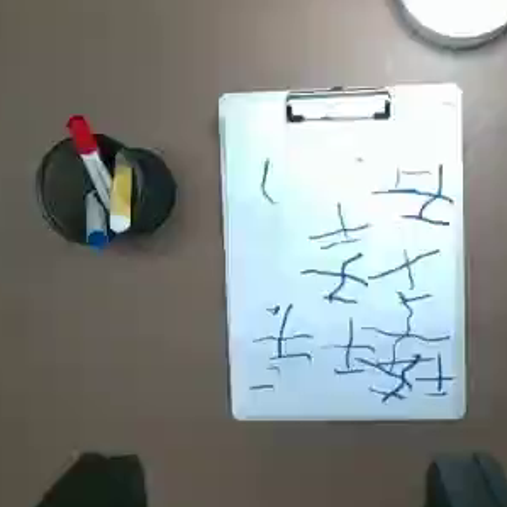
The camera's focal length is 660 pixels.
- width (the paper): 22.0 cm
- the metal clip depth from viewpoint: 59.6 cm
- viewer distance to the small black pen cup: 53.3 cm
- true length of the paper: 30.9 cm
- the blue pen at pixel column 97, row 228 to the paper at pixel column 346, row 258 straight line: 22.1 cm
